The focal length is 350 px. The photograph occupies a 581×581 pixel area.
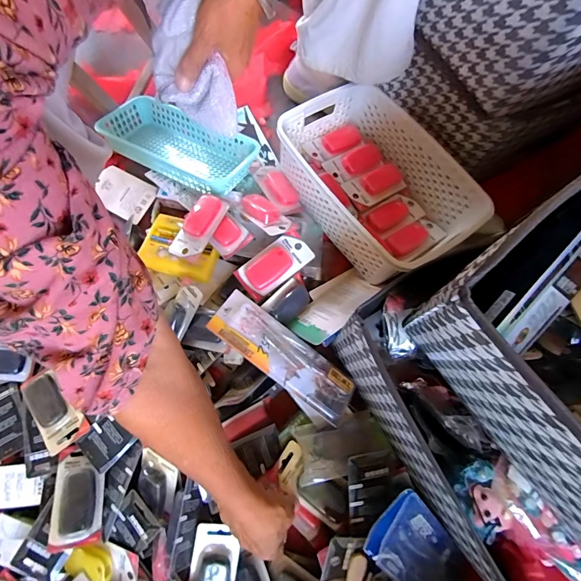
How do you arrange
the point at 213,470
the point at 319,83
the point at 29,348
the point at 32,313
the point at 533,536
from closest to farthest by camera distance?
1. the point at 32,313
2. the point at 29,348
3. the point at 213,470
4. the point at 533,536
5. the point at 319,83

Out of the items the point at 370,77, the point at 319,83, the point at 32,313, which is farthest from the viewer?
the point at 319,83

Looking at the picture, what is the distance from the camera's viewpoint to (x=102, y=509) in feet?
1.41

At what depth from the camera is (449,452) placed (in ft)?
1.32

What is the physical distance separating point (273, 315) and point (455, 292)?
28.7 centimetres

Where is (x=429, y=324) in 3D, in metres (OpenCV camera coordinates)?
(0.117, 0.028, 0.312)

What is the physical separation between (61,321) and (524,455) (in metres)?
0.37

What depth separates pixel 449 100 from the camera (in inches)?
20.31

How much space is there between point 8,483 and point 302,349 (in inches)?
16.66

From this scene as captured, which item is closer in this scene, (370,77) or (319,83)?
(370,77)

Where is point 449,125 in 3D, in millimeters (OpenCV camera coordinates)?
(237, -251, 539)

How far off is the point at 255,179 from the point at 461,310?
0.42 meters

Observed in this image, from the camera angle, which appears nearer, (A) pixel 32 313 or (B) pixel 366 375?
(A) pixel 32 313

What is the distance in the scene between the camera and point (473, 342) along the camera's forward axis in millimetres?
252

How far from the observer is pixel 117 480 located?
44.0 centimetres

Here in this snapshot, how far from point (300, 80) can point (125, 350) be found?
1.917ft

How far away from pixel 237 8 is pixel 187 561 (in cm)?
58.3

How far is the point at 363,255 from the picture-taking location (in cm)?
51.0

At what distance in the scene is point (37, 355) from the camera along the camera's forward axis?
0.23 metres

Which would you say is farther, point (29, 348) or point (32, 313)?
point (29, 348)

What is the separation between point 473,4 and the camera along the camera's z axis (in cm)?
39.7

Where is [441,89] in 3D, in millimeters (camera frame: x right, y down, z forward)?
(217, -294, 517)

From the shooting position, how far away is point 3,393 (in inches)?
18.80
